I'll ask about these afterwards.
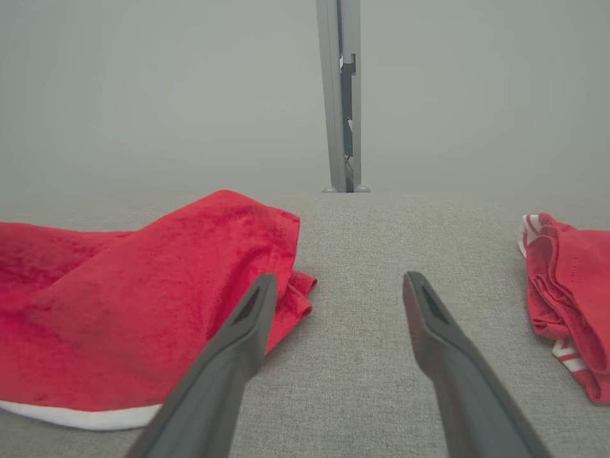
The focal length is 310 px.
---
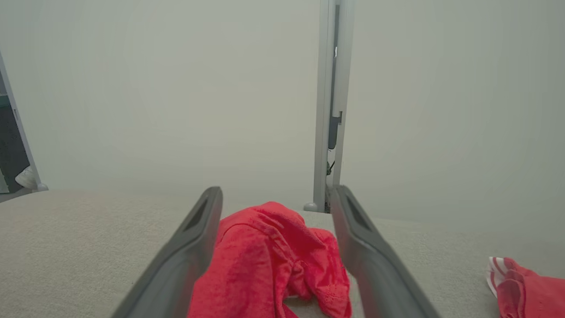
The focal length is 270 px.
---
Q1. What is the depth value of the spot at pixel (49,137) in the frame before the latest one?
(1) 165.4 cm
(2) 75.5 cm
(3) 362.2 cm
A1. 2

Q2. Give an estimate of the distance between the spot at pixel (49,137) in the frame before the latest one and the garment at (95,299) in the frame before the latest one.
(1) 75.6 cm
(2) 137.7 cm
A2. 1

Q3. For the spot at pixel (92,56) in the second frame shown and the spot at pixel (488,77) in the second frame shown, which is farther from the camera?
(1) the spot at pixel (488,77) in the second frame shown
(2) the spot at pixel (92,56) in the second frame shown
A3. 2

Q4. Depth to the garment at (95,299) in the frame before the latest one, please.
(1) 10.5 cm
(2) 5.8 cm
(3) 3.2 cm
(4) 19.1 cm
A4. 4

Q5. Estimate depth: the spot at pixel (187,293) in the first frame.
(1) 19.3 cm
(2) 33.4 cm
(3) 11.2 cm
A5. 1

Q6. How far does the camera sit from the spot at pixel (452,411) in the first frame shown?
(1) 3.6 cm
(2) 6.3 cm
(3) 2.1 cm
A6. 2

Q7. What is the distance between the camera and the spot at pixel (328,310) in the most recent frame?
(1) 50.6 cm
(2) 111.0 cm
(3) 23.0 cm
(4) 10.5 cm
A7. 3

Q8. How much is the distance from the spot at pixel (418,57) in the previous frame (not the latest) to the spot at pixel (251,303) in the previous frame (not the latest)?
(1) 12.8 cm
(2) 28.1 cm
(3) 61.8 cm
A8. 3

